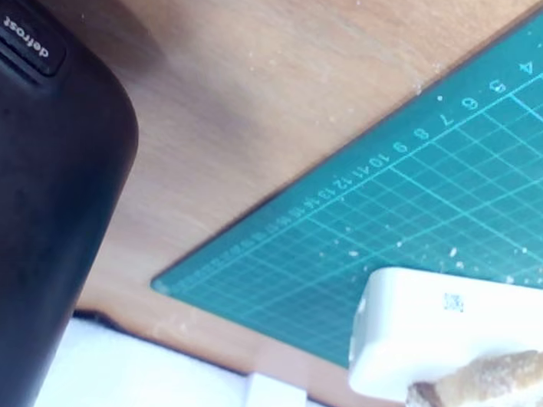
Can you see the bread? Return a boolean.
true
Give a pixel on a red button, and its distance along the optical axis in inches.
red button not found
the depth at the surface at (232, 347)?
23.7 inches
